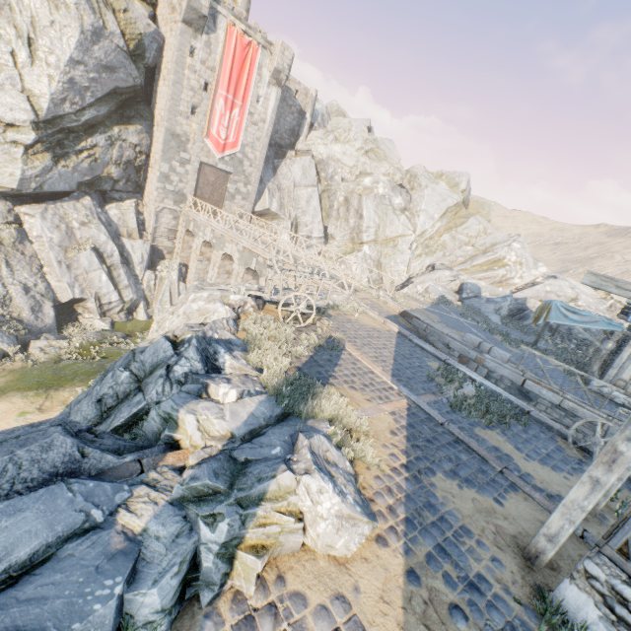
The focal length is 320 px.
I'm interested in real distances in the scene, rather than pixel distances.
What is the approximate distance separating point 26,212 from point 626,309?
35133 millimetres

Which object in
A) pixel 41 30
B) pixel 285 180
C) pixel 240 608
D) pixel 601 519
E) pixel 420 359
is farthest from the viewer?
pixel 285 180

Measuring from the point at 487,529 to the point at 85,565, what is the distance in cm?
537

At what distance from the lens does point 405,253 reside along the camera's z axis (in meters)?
33.6

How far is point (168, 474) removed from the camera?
3955mm

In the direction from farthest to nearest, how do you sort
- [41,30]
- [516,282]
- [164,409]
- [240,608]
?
[516,282]
[41,30]
[164,409]
[240,608]

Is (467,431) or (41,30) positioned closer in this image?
(467,431)

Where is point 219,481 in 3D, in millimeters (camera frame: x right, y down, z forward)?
(-1116, 1929, 3664)

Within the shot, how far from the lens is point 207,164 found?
2628 centimetres

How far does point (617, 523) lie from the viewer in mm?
3852

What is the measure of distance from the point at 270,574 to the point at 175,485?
4.81 feet

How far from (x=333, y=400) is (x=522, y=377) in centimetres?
1060

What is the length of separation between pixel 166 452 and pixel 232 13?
98.5 ft

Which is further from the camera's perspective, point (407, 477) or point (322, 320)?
point (322, 320)

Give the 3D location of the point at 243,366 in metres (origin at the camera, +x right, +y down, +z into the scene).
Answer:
(-1.55, 1.09, 6.75)

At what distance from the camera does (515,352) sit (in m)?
16.9

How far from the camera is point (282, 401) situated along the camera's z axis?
5.81 m

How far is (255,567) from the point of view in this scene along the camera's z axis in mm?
3234

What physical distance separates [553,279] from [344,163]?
79.5ft

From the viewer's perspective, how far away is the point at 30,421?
1247cm

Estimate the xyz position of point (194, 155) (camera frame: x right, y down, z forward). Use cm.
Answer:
(-961, -1274, 2509)

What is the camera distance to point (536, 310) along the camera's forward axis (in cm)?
1680

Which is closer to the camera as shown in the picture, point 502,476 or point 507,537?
point 507,537
